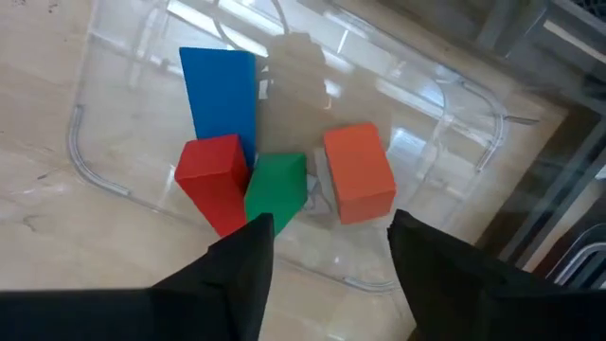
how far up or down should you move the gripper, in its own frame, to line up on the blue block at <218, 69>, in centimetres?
Go 5.1 cm up.
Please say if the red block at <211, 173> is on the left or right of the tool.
That's left.
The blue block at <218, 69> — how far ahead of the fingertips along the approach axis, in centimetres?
Still 5.3 cm.
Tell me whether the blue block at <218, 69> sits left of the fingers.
Yep.
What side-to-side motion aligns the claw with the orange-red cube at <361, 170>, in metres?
About 0.018 m to the right, I think.
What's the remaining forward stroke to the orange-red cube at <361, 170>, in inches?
1.9 in more.
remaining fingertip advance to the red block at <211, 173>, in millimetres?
Approx. 33 mm.
